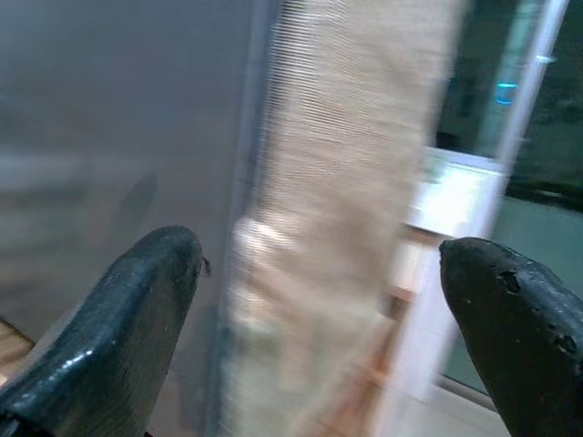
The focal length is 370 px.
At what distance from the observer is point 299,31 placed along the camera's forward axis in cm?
20.4

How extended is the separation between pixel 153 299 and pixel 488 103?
3.742 ft

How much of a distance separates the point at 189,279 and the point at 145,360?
2.8 cm

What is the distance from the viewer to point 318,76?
22.6 cm

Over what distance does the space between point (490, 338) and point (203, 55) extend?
196mm

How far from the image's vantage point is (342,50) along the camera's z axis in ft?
0.779

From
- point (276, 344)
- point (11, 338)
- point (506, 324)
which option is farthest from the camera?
point (11, 338)

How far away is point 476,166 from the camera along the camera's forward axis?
990 millimetres

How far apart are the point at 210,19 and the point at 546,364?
0.211 meters

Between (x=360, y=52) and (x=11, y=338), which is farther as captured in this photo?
(x=11, y=338)

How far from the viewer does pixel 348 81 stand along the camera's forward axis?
0.255 metres

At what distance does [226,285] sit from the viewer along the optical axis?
0.219m

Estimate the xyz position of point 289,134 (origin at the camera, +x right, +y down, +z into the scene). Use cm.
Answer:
(-0.2, -4.8, 21.8)

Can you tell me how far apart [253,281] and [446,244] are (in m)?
0.150

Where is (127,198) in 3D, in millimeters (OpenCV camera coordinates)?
(-118, -12, 260)

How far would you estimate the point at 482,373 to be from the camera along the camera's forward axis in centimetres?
8.2

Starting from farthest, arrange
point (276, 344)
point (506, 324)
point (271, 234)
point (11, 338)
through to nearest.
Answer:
point (11, 338) → point (276, 344) → point (271, 234) → point (506, 324)

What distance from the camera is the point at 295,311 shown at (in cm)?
27.9

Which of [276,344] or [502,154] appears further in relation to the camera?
[502,154]

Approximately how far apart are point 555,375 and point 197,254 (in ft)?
0.266

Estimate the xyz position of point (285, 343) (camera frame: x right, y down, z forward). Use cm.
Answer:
(-0.5, 9.8, 27.9)

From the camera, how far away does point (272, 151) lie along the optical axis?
8.44 inches
